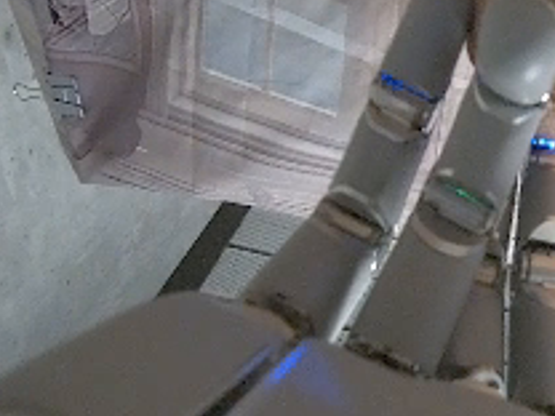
i need the depth for the point at [81, 233]
Answer: 129.2 cm.
How far is the point at [332, 73] from where the picture was taken?
Answer: 67.2 cm.
Which one's further back, the point at [84, 209] or the point at [17, 12]?
Answer: The point at [84, 209].
If you stretched a string from the point at [84, 209] straight to the point at [294, 180], how long would it be?
Answer: 63.4 cm.
How far into the scene is the point at [185, 249], counting from the camera?
Answer: 176.7 cm.
Need depth of the point at [206, 113] from the camera.
Answer: 77.9 cm.
Report the depth value at the point at [294, 180].
Answer: 75.0 cm.
What is the distance between the point at [17, 12] and the point at [206, 113], measured point to point?
Answer: 29.8 cm.
